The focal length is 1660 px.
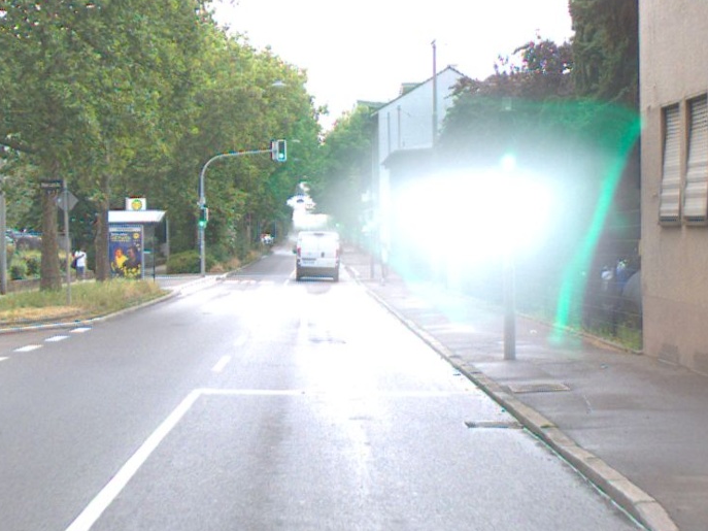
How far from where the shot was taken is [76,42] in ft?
124

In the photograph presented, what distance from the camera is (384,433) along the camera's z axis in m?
14.4

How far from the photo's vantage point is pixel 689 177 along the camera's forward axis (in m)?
20.0

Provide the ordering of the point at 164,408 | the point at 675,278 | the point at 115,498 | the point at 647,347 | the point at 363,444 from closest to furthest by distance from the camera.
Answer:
the point at 115,498, the point at 363,444, the point at 164,408, the point at 675,278, the point at 647,347

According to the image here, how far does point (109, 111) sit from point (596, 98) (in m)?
18.5

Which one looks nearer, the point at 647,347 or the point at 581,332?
the point at 647,347

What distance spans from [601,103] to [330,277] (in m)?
52.6

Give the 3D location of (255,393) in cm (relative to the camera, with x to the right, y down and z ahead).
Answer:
(-109, 134, 1835)

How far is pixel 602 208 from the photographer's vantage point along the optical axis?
28928 millimetres

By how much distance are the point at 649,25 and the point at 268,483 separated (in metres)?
12.9

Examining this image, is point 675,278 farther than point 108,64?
No

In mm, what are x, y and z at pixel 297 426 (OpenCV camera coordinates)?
(-499, 1353, 14702)

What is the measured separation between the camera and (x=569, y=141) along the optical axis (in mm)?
31283

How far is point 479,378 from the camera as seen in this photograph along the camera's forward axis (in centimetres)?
2002

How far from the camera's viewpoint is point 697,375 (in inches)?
728

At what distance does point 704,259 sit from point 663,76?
124 inches

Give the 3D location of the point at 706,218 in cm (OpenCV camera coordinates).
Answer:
(403, -51, 1906)

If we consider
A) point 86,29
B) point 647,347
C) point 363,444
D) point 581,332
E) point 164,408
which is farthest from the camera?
point 86,29

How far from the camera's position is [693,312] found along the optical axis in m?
19.9

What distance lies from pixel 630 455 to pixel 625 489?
1.50m

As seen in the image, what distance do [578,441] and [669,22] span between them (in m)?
8.94

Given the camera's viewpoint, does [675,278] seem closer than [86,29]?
Yes

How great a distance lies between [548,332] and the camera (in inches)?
1107
